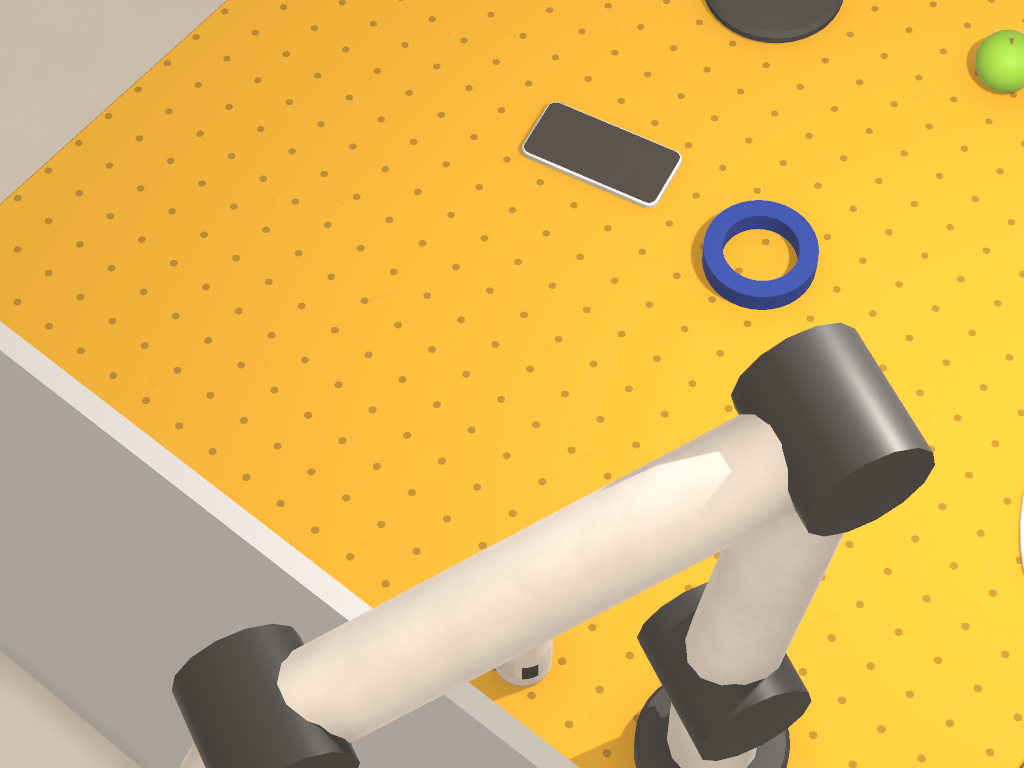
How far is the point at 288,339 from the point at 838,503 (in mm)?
854

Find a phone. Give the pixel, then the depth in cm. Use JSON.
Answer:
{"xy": [602, 154], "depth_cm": 266.4}

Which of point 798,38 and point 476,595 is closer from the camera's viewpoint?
point 476,595

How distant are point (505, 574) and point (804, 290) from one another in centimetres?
78.5

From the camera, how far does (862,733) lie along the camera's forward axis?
2.358 meters

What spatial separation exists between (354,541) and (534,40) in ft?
1.991

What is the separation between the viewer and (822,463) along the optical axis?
1.828 metres

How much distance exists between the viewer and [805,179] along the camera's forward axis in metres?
2.657

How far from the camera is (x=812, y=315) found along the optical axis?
101.45 inches

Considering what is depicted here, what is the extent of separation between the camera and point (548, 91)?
271.4 centimetres

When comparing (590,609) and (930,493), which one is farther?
(930,493)

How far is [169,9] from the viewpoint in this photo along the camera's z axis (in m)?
3.540

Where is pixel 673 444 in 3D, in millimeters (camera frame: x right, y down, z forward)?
(154, 58, 2506)

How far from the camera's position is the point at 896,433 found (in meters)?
1.833

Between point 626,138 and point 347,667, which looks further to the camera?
point 626,138

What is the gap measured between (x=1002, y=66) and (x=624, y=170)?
0.397 m

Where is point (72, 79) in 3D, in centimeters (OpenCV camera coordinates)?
(-58.1, -40.3, 348.3)

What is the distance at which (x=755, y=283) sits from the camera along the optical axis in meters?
2.567
